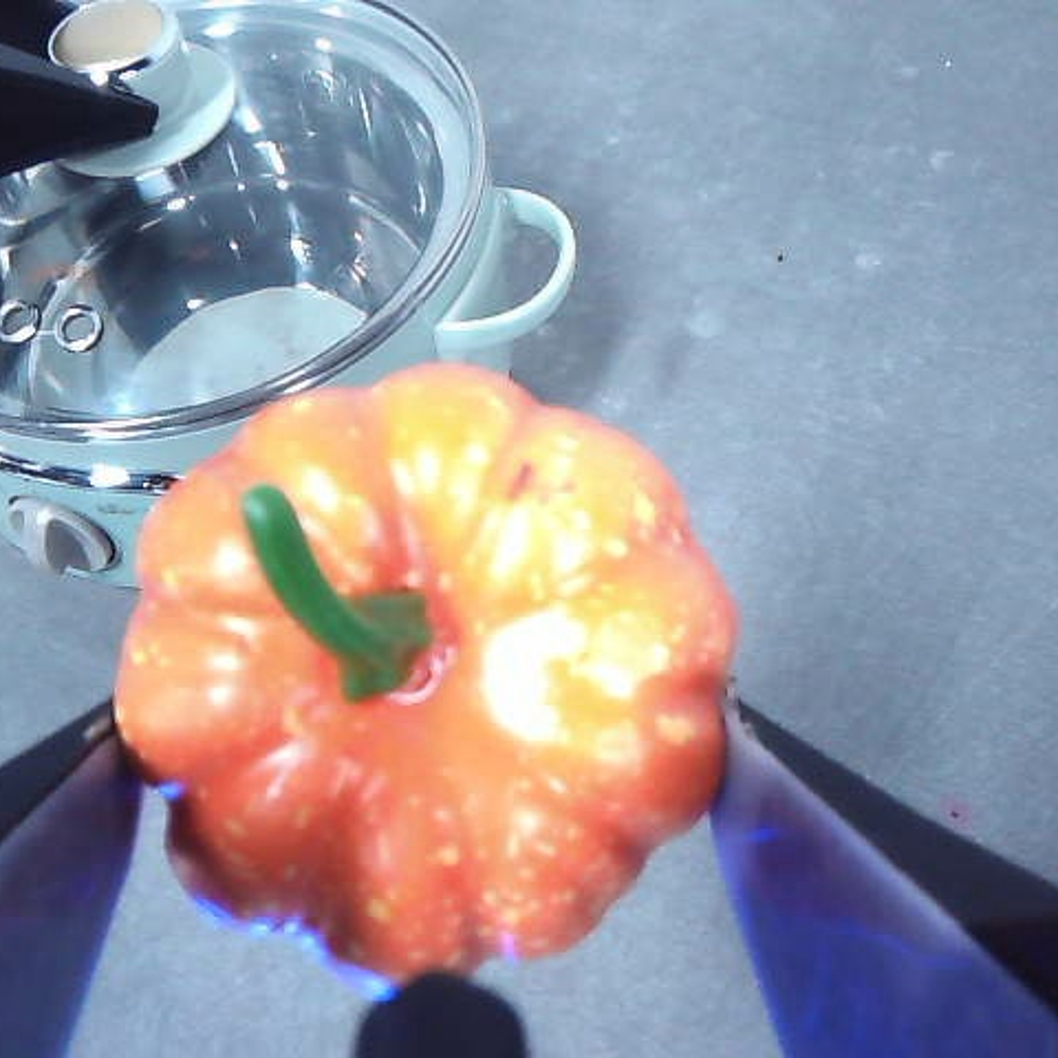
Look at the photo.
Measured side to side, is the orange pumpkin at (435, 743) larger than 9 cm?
no
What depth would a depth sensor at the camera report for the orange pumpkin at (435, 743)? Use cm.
roughly 10.3 cm
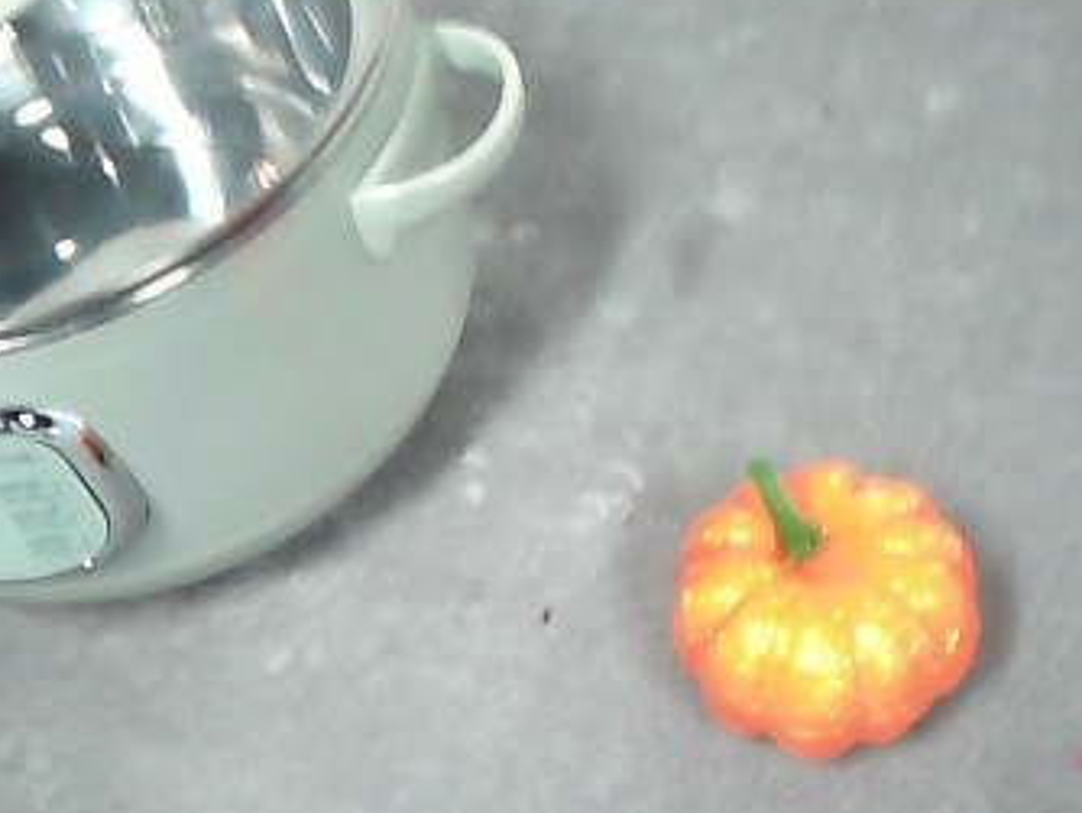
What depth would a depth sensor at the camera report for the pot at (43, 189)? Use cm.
roughly 54.6 cm
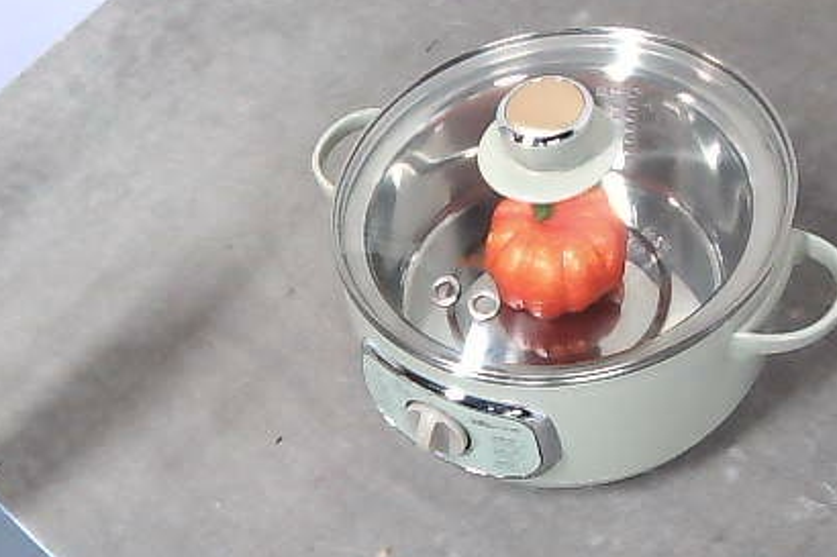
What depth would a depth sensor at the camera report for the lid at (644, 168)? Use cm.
roughly 54.0 cm
